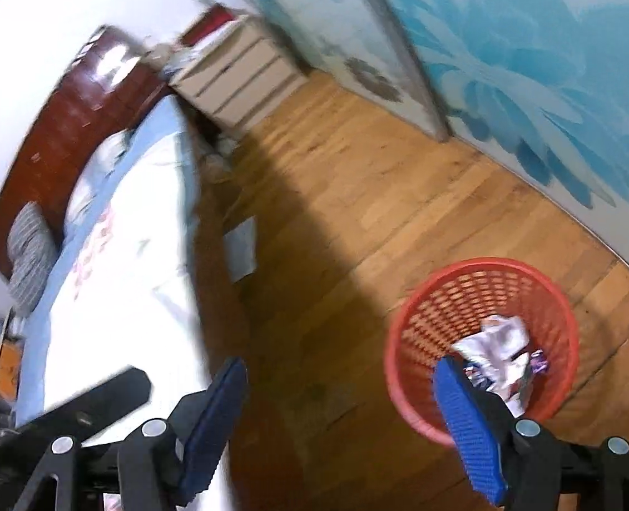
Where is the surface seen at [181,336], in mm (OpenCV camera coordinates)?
(-179, 105, 425)

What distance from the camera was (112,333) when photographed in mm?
556

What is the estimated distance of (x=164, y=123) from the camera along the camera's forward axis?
1.327 metres

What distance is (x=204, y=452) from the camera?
0.078m

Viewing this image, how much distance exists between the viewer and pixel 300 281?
109.6 centimetres

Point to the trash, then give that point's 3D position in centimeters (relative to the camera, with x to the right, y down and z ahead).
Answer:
[497, 347], at (34.0, 16.9, 56.0)

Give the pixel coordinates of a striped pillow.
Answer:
[29, 255]

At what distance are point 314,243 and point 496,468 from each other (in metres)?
1.083

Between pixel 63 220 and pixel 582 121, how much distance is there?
9.047 feet

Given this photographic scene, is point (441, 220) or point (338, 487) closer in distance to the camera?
point (338, 487)

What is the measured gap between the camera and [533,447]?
2.42 inches

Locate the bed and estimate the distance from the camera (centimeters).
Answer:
[126,283], 60.0 centimeters

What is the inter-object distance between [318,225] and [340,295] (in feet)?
0.991

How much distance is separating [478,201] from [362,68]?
0.654m

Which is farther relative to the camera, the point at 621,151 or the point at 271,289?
the point at 271,289

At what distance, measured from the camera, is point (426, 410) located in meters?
0.470

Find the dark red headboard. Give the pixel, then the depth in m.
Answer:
[66, 133], 1.723 m

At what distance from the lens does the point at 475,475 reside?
2.79 inches

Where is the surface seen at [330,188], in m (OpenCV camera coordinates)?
(0.057, -0.244, 1.239)

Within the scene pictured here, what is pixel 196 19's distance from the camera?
5.354 ft

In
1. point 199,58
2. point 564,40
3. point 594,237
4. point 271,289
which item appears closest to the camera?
point 564,40
